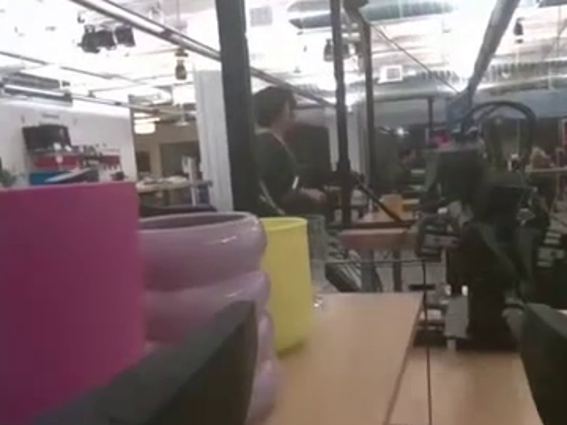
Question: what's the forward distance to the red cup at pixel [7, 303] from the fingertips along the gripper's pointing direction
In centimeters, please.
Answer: 4.4cm

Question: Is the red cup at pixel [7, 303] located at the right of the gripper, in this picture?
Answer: nope

